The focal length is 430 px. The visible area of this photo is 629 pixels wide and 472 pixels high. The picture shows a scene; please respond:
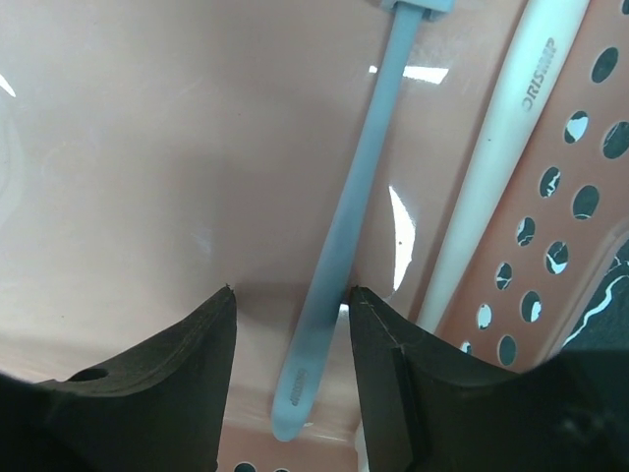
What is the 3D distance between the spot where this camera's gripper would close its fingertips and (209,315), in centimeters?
4.1

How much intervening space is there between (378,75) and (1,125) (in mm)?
115

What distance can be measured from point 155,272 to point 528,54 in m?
0.132

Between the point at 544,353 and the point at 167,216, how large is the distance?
0.115 metres

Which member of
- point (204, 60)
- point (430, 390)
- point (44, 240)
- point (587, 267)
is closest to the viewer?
point (430, 390)

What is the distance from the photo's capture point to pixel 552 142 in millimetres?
115

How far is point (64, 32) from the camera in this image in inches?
4.58

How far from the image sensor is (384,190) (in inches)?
5.29

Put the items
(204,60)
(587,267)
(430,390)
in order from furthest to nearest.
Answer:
(204,60)
(587,267)
(430,390)

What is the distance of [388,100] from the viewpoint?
12.2cm

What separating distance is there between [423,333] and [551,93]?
0.076 metres

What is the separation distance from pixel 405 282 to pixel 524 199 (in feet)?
0.152

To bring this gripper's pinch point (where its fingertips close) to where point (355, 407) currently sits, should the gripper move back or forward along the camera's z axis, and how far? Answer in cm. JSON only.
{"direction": "forward", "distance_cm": 2.4}

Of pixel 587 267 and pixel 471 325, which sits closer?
pixel 587 267

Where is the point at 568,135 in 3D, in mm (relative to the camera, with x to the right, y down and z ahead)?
(64, -25, 110)

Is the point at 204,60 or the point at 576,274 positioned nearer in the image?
the point at 576,274

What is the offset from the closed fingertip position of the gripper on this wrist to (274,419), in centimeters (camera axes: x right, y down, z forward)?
(-0.3, 5.6, 2.3)

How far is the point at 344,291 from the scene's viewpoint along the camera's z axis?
14.9 centimetres

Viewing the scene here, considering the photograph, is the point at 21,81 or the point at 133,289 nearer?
the point at 21,81

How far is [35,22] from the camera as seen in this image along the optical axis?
11.5 centimetres

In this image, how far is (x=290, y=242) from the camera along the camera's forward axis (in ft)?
0.467

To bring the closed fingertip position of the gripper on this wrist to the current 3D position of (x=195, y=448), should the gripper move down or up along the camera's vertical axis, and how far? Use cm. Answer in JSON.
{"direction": "down", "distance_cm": 2.5}

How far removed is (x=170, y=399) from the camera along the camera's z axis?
70 mm

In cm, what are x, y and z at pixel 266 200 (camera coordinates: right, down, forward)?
(-1.5, -1.1, 13.6)

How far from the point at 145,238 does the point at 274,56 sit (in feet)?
0.238

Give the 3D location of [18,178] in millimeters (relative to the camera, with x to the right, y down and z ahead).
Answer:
(-96, -19, 134)

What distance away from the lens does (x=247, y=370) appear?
0.166 meters
